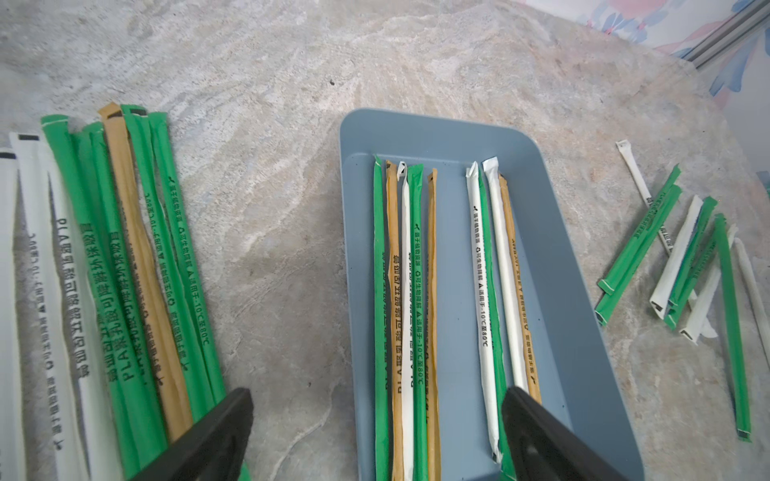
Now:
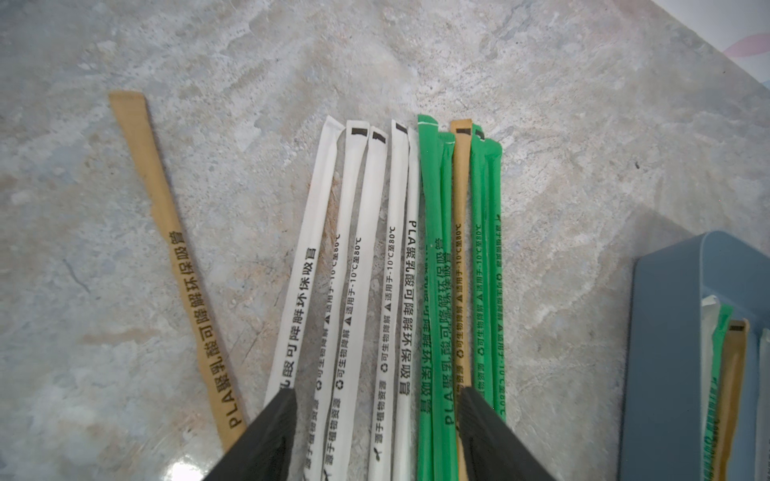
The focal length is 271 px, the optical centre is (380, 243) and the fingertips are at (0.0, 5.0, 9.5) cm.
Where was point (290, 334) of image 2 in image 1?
out of view
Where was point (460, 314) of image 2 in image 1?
[138, 279]
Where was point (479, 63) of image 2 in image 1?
[131, 46]
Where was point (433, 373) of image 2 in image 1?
[117, 343]
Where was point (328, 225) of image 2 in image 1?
out of view
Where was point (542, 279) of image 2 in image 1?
[244, 214]
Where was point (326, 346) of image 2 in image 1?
out of view
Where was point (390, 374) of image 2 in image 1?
[62, 368]
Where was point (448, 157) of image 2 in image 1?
[98, 145]
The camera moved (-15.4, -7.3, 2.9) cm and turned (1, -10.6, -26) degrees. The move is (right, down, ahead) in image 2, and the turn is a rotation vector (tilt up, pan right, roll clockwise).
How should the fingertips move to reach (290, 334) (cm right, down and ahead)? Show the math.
Match in image 1: out of view, so can't triangulate
Depth by eye: about 13.8 cm
Right of the camera: about -4.6 cm
Down from the camera: about 4.4 cm
Offset = (right, down, depth) - fingertips = (-4.6, 4.4, 13.8) - (0.0, 5.0, 9.5) = (-4.6, -0.6, 4.3) cm
Between the fingers? no
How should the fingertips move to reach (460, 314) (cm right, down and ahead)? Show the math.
Match in image 1: (138, 279)
Lens distortion: small
Corrected for the turn = (138, 279) rotated by (-1, 10.6, 26) degrees = (221, 193)
Parallax in x = 221 - 460 = -239 px
Pixels from centre = 221 - 380 = -159 px
Depth = (focal length * move right - pixels from centre * move ahead) / parallax = (271 * (-15.4) - (-159) * 2.9) / (-239) = (-4173.4 - (-461.1)) / (-239) = -3712.3 / (-239) = 15.5 cm
Right of the camera: about 4.6 cm
Down from the camera: about 3.8 cm
Offset = (right, down, depth) - fingertips = (4.6, 3.8, 15.5) - (0.0, 5.0, 9.5) = (4.6, -1.2, 6.0) cm
Between the fingers? no
